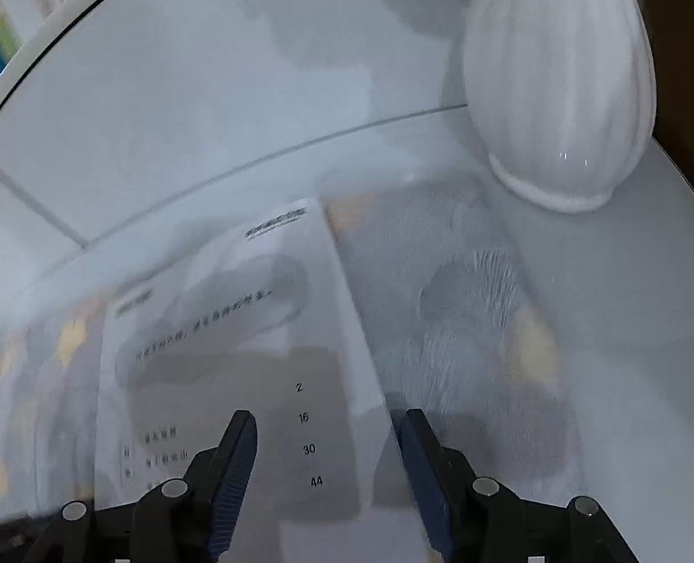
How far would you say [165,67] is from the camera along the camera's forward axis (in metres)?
0.173

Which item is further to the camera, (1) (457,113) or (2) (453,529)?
(1) (457,113)

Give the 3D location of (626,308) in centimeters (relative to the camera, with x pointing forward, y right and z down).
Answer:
(11.3, 11.6, 0.6)

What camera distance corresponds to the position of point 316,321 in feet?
0.492

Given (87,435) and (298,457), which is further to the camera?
(87,435)

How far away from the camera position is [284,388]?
0.136 m

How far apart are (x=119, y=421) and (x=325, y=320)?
128mm

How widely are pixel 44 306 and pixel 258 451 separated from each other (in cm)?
31.3

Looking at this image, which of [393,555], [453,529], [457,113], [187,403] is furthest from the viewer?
[457,113]

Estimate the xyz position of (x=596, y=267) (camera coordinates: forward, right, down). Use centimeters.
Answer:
(12.6, 10.9, -1.0)

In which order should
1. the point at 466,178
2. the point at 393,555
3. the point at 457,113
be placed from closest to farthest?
the point at 393,555 → the point at 466,178 → the point at 457,113

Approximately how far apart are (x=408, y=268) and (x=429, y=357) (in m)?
0.042

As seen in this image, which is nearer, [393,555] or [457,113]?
[393,555]

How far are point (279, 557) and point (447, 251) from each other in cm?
14.2

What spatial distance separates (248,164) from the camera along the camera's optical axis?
0.805 ft

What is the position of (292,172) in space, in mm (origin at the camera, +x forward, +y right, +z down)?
(219, -34, -71)

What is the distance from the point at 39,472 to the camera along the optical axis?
0.491ft

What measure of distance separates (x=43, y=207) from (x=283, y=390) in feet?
0.993

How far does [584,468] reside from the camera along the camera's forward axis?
0.088m

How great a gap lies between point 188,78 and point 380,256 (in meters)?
0.169

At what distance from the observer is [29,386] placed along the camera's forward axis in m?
0.205

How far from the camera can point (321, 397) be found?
0.426 feet

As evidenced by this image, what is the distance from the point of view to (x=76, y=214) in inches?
10.07
